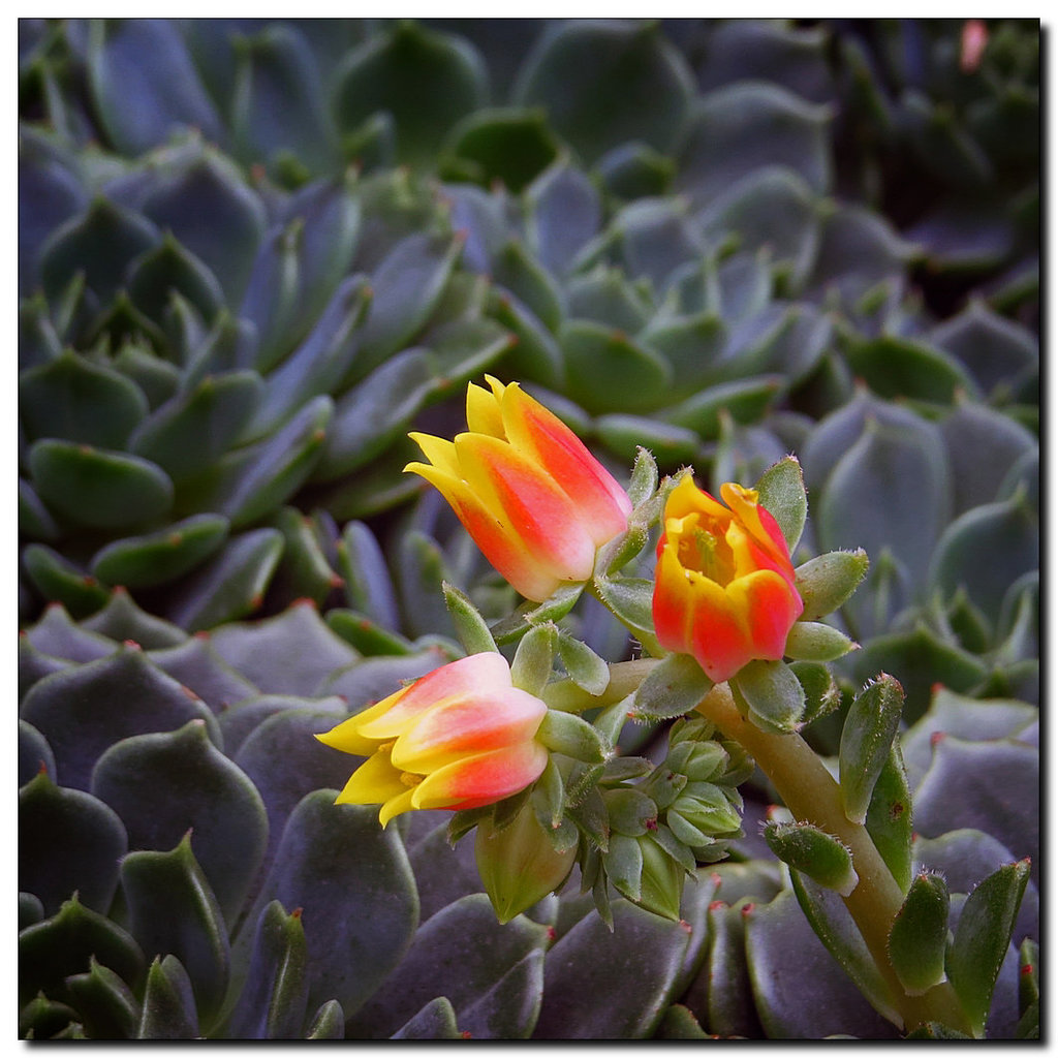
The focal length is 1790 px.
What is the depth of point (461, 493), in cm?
10.1
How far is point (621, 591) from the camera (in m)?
0.099
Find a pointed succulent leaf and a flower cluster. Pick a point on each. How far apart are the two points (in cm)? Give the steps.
Pointed succulent leaf: at (339, 884), depth ≈ 12.1 cm
Flower cluster: at (537, 558), depth ≈ 10.1 cm
Difference across the image ≈ 2.6 cm
Depth difference = 12.1 − 10.1 = 2.0 cm
Straight-line distance = √(difference across the image² + depth difference²) = √(2.6² + 2.0²) = 3.3 cm
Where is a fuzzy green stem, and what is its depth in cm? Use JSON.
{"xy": [831, 817], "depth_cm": 10.4}
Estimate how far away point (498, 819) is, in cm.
9.9
